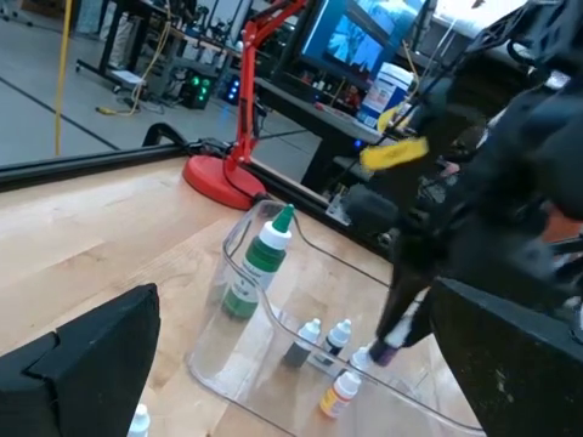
<question>The spot at column 123, row 28 vs the spot at column 158, row 385, which is nearer the lens?</question>
<answer>the spot at column 158, row 385</answer>
<question>Is the spot at column 215, row 97 at less than 3 m from the camera?</question>
<answer>no</answer>
<question>the depth at the spot at column 470, row 205?</question>
<answer>approximately 0.268 m</answer>
<question>Tell me the distance from the camera to the spot at column 556, row 398.</question>
<answer>approximately 0.070 m</answer>
<question>How much distance separates the camera from the spot at column 577, row 135?</question>
<answer>approximately 0.195 m</answer>
<question>I'm wondering how far the spot at column 123, row 28 is from the spot at column 158, row 385.</question>
<answer>approximately 4.527 m</answer>
<question>The spot at column 50, row 220 is less than 0.2 m from camera, true?</question>
<answer>no</answer>
